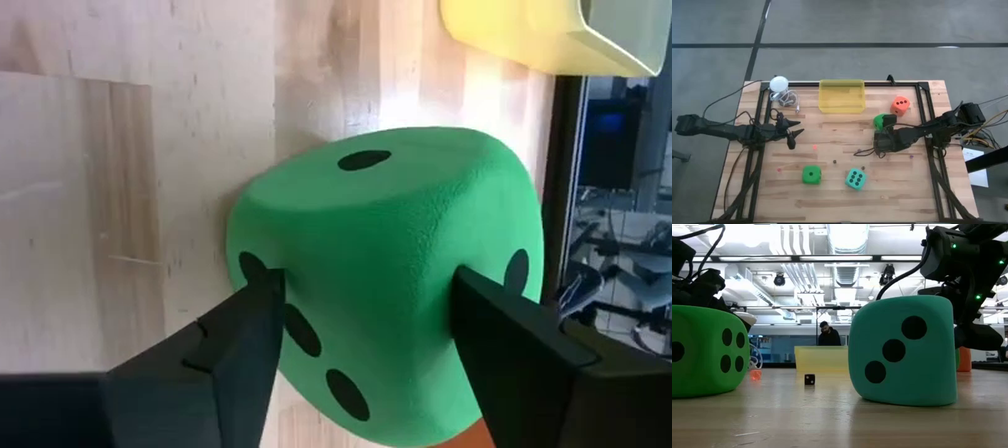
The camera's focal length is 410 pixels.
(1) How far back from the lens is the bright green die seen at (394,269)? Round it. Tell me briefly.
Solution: It's roughly 0.09 m from the lens.
